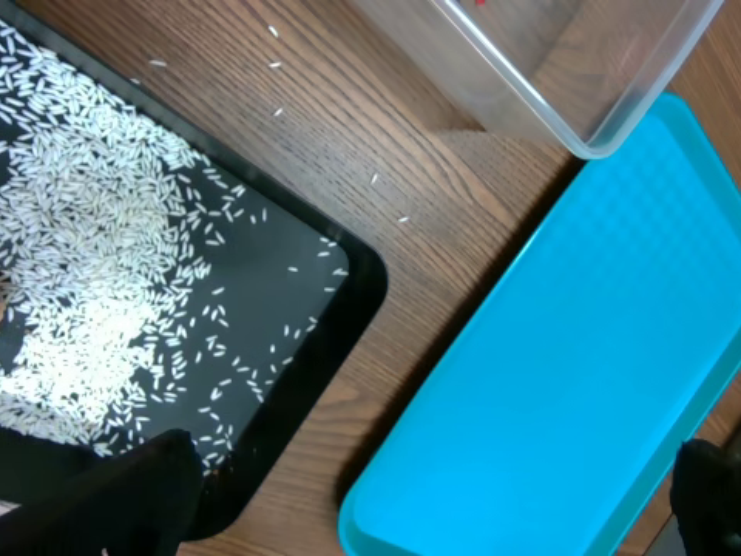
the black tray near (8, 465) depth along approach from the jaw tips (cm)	10.1
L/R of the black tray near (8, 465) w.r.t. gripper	left
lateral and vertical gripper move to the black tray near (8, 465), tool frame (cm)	left by 20.2, then down by 11.1
